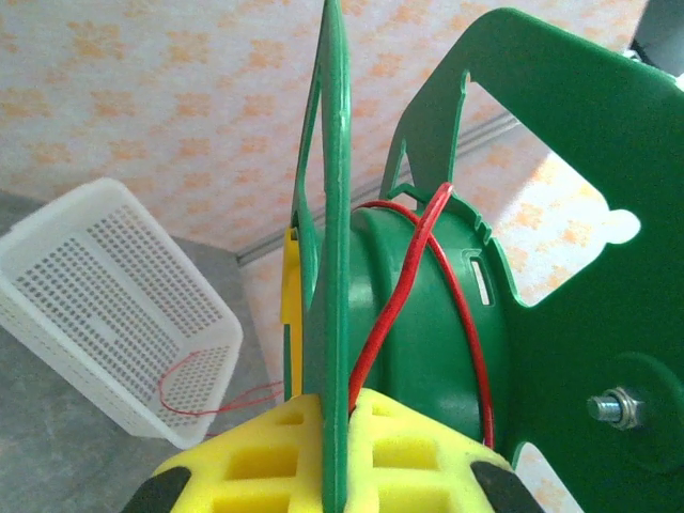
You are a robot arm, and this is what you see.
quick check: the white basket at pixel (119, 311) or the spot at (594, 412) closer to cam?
The spot at (594, 412).
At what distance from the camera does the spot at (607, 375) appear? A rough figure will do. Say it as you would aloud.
Ninety-eight millimetres.
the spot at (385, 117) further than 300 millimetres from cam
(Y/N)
Y.
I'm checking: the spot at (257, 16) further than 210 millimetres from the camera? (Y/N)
Y.
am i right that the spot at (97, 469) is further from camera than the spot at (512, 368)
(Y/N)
Y.
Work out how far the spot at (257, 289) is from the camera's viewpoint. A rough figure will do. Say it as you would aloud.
One thousand eighty-three millimetres.
